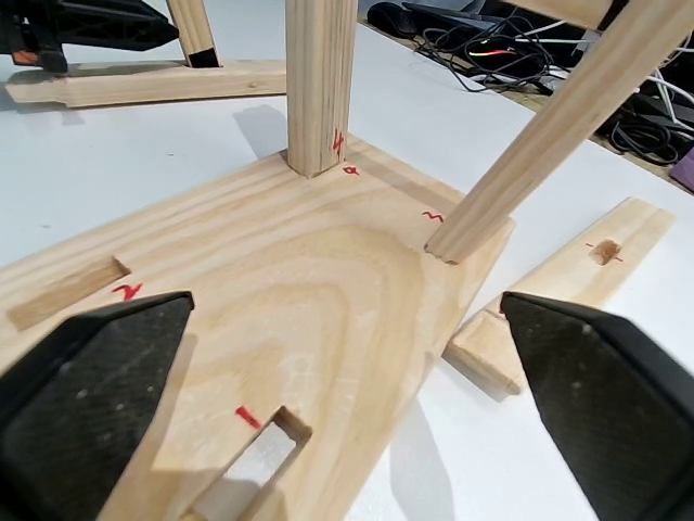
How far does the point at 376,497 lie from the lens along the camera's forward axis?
0.360 feet

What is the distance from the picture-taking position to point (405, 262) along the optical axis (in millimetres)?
152

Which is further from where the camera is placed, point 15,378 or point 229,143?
point 229,143

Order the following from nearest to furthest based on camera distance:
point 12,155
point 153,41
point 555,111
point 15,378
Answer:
point 15,378, point 555,111, point 12,155, point 153,41

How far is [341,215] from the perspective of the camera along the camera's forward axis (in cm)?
16.7

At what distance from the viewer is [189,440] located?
0.090 m

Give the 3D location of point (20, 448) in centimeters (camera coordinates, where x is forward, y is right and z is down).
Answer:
(4.4, -4.4, 2.3)

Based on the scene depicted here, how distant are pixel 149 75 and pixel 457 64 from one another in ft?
1.401

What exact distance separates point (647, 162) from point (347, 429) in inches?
20.04

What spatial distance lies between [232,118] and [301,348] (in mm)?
226

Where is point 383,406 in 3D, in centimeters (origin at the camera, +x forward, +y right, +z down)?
(10.6, 1.2, 4.1)

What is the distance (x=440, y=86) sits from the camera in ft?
1.355

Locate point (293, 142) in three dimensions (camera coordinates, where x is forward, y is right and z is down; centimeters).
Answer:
(18.0, -2.9, -7.5)

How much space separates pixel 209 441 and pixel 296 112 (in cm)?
15.4

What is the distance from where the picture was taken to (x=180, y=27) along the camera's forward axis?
0.817 ft

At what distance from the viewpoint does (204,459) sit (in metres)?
0.088

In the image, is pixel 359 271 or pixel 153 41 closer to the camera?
pixel 359 271

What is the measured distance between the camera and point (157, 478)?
8.3cm

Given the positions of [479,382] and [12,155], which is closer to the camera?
[479,382]

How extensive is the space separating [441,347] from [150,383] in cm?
9.9

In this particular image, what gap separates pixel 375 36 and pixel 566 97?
0.526 metres

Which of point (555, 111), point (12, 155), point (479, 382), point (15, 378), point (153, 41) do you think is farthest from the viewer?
point (153, 41)

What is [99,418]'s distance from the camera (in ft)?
0.192
